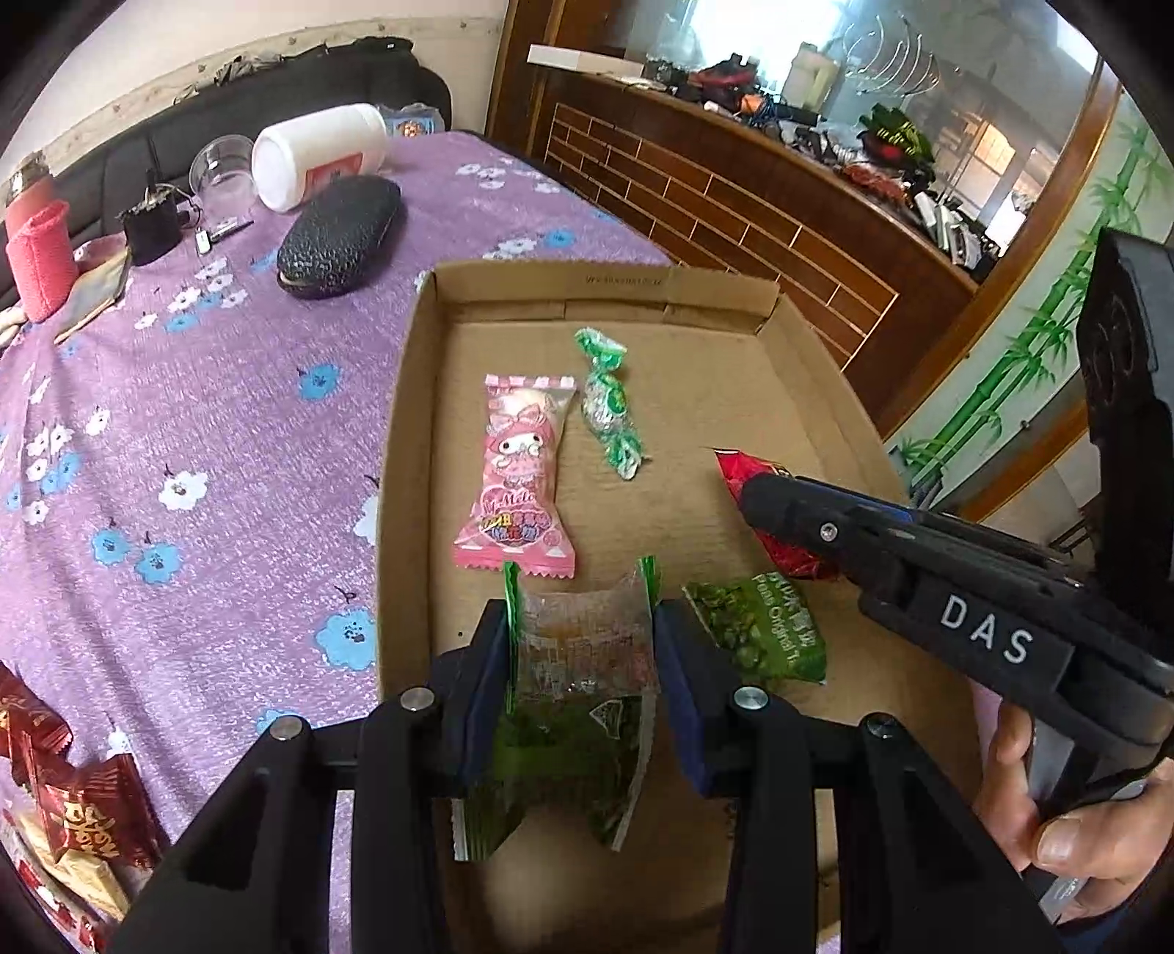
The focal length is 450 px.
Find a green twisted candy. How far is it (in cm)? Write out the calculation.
Pixel: (610, 412)
Endpoints: (581, 408), (627, 400)
Size in pixels = sqrt((627 - 581)^2 + (408 - 400)^2) = 47 px
Physical size ≈ 2.0 cm
Depth = focal length * physical size / size in pixels = 450 * 2.0 / 47 = 19.1 cm
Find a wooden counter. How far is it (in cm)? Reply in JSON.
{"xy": [734, 221], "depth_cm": 70.5}
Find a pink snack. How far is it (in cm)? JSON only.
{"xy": [522, 470], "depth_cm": 15.7}
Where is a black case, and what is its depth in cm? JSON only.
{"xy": [338, 235], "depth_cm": 21.2}
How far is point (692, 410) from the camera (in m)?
0.22
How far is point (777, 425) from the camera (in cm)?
22.8
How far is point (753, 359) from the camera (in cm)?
25.5
